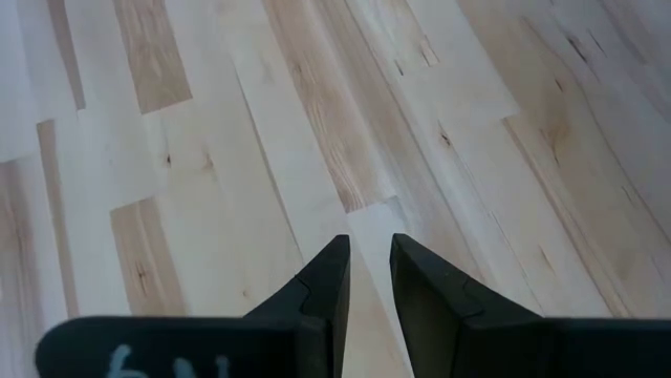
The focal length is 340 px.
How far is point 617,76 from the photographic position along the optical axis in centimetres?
30.2

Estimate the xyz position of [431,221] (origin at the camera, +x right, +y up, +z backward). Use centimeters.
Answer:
(7.1, -2.2, -26.9)

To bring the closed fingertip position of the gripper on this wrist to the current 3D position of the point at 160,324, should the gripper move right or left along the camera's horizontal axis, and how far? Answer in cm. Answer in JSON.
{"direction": "left", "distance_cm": 2.9}

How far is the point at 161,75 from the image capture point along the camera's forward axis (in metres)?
0.306

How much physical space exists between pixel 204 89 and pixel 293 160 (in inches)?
4.13

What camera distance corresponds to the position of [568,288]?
0.254 meters

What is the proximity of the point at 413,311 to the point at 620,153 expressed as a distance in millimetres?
300

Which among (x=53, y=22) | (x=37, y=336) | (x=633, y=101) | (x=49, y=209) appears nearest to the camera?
(x=37, y=336)

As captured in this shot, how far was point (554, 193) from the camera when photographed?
0.274 metres

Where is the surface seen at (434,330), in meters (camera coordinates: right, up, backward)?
(0.019, -0.028, -0.069)

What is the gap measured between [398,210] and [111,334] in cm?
24.6

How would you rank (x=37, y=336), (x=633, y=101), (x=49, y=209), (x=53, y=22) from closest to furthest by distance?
(x=37, y=336) < (x=49, y=209) < (x=633, y=101) < (x=53, y=22)

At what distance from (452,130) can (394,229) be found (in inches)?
3.90

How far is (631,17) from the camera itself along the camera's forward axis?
31.9 cm

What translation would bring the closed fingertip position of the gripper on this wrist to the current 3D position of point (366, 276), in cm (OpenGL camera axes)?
(0.8, -4.5, -14.8)

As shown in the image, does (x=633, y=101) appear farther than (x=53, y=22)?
No

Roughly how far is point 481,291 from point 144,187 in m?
0.283

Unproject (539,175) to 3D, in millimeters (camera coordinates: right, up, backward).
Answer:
(162, 14, -278)

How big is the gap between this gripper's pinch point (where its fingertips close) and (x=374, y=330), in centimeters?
16.1

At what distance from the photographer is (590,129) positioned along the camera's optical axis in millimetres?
289

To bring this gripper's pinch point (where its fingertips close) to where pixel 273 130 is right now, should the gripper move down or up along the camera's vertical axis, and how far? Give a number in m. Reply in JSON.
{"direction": "up", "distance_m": 0.071}

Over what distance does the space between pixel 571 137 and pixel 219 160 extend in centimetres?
29.7

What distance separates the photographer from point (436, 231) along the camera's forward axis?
266 millimetres

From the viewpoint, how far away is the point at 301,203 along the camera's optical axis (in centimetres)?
27.3

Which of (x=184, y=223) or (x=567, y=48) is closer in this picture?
(x=184, y=223)

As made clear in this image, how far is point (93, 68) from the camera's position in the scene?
308 millimetres
